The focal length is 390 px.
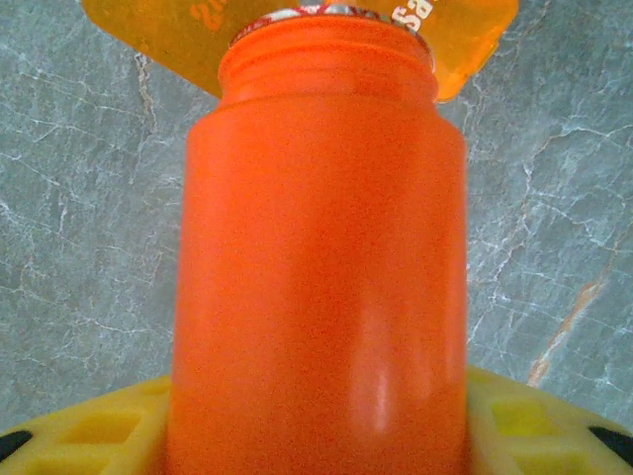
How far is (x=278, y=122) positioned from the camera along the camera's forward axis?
0.186ft

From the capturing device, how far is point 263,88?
63 mm

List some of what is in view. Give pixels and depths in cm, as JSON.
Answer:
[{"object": "uncapped orange bottle", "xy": [316, 277], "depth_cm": 5.5}]

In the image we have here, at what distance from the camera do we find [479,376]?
7.5cm

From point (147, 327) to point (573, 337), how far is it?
153mm

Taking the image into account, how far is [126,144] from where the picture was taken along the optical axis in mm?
121

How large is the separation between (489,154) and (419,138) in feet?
0.24

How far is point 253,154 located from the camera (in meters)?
0.06

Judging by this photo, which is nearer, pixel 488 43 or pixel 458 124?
pixel 488 43

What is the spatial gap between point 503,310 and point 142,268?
126 mm

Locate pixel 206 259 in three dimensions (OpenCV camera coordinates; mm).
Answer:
(-16, 3, 60)

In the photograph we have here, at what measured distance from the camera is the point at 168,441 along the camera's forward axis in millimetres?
63

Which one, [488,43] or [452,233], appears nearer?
[452,233]

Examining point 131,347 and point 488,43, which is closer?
point 488,43

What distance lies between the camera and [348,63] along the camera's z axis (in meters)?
0.06

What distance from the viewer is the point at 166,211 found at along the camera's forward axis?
0.418 feet

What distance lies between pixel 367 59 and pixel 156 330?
11.9 centimetres

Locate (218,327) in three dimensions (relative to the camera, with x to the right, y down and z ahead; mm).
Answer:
(-14, 13, 58)
